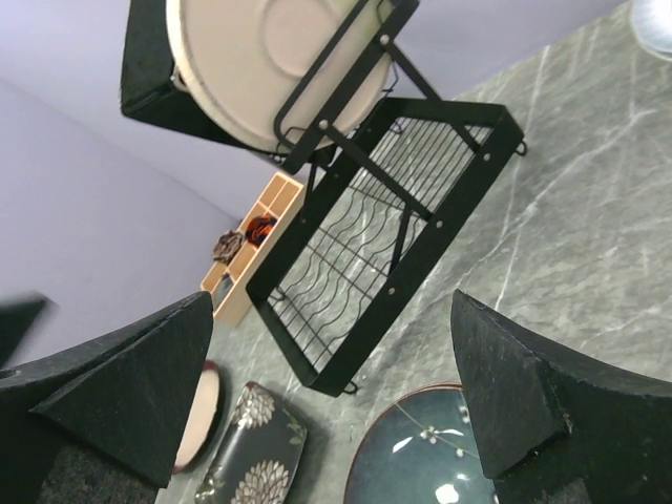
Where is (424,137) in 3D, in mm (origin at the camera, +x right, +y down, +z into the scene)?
(132, -184, 672)

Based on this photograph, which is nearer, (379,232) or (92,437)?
(92,437)

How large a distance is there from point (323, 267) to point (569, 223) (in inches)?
15.14

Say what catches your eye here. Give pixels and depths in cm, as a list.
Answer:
- cream plate (268, 53): 34.8 cm

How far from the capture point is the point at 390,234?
616 millimetres

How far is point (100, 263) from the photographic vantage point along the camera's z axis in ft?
2.818

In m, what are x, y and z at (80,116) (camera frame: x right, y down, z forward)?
(-0.579, -0.294, 0.897)

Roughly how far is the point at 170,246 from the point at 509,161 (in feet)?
2.555

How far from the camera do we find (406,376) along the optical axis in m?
0.476

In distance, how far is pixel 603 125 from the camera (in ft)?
1.473

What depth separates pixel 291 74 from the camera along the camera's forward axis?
0.363m

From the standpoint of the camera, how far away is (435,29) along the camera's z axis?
59.7 centimetres

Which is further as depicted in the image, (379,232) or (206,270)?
(206,270)

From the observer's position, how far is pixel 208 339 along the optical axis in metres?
0.143

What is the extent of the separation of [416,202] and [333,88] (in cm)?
15.3

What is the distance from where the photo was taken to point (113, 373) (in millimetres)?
87

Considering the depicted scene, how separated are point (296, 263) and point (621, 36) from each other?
56.9 cm

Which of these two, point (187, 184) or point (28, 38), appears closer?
point (28, 38)
